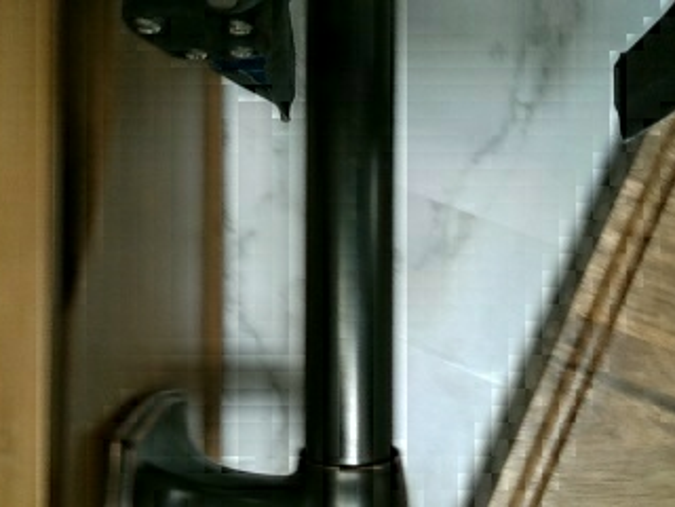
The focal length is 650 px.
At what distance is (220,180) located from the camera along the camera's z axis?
223 millimetres

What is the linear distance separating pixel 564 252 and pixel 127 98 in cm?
15.2

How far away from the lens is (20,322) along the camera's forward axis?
104 millimetres

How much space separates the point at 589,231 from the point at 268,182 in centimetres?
10.9

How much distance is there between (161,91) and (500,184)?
11.9 cm

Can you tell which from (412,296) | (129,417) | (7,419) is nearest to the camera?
(7,419)

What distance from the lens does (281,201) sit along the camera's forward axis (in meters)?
0.226

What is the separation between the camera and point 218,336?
0.223 m

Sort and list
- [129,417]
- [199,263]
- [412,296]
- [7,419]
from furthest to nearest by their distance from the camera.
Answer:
[412,296], [199,263], [129,417], [7,419]

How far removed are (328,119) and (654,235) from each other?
0.123m

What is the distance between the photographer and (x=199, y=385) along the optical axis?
20.4 cm

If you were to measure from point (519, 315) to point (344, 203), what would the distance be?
103 millimetres

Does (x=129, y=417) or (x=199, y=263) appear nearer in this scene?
(x=129, y=417)

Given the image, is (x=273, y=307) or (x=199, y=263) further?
(x=273, y=307)

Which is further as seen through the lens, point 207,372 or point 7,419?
point 207,372

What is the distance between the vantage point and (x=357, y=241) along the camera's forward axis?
14.7 cm

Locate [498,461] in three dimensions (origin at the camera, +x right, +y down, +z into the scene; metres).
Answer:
(0.053, 0.068, 0.216)

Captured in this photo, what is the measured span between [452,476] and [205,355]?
3.69 inches

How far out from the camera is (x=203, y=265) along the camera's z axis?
0.209 m

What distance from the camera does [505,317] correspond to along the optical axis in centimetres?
22.4

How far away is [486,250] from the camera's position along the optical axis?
224 mm

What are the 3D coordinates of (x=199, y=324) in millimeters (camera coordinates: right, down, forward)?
(-44, 22, 206)

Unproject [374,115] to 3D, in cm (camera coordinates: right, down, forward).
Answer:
(0.8, -3.1, 14.7)
